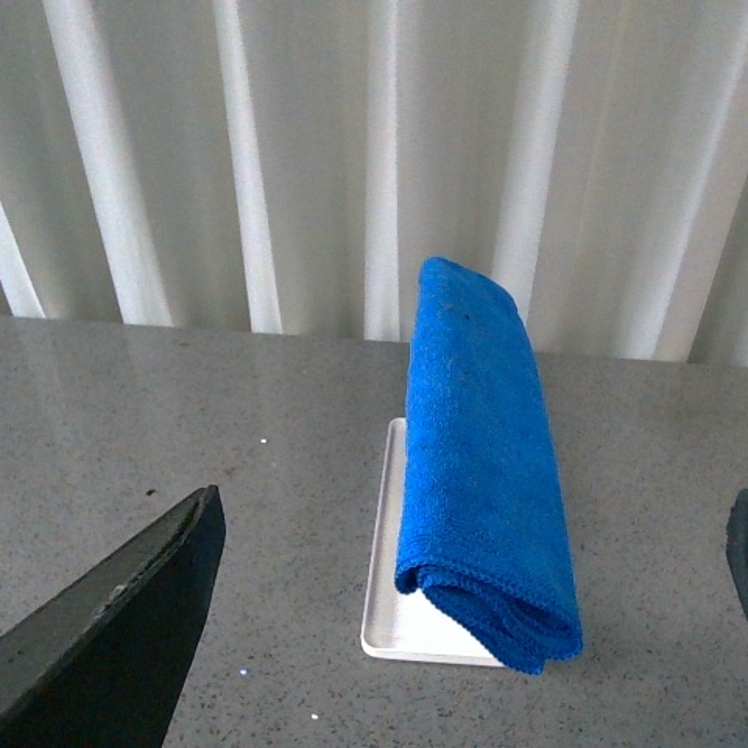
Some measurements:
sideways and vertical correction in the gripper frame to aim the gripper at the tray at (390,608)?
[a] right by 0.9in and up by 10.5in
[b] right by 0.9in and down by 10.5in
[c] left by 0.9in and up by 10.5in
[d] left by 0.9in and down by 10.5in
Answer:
[d]
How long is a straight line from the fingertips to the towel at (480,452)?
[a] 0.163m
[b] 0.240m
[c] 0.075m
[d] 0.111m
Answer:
[b]
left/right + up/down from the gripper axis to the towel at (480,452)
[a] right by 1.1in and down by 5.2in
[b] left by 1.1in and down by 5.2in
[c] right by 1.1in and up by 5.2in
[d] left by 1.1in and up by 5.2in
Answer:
[a]
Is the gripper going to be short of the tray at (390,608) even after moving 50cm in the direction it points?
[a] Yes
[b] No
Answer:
[b]
